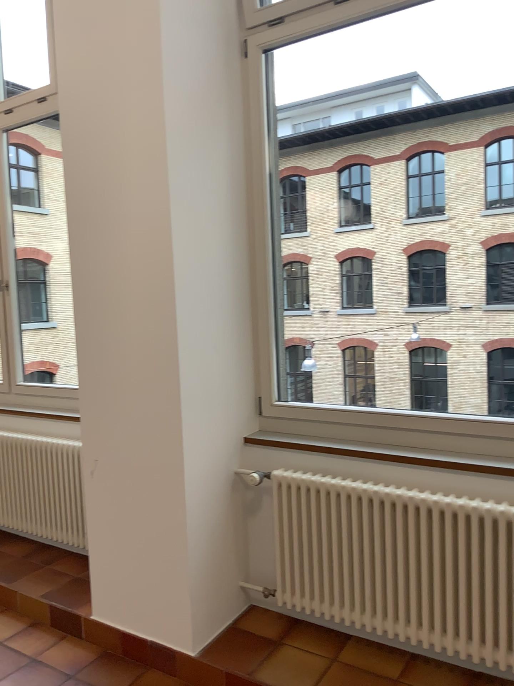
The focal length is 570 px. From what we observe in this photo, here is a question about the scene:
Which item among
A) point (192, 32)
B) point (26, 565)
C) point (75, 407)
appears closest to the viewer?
point (192, 32)

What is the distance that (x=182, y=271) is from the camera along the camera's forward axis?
2.27 m

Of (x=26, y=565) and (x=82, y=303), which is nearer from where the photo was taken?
(x=82, y=303)

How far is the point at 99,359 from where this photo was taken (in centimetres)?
253

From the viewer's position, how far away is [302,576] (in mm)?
2473

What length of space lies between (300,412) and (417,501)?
0.71 metres

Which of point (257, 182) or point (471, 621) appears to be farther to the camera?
point (257, 182)

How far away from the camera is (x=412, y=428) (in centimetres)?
234

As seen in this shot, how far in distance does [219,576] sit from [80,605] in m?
0.80

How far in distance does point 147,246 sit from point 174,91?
612mm

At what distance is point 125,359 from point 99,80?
1181mm

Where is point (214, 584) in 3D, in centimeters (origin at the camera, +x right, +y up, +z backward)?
(-18, -108, -246)

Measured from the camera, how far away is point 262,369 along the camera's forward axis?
2.68 meters

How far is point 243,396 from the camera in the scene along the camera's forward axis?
105 inches

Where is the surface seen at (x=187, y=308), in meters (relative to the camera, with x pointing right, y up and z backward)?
(-0.28, 0.11, -2.30)

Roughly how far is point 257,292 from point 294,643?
4.98 ft

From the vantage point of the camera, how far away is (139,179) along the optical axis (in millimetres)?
2324

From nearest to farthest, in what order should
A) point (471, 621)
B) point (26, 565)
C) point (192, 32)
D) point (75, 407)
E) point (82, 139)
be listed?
point (471, 621)
point (192, 32)
point (82, 139)
point (26, 565)
point (75, 407)

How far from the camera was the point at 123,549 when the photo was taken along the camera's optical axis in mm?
2572

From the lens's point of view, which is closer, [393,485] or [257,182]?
[393,485]

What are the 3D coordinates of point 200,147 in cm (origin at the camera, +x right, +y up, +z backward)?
(-23, 78, -236)

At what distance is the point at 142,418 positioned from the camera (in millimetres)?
2430

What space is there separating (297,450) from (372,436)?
36cm
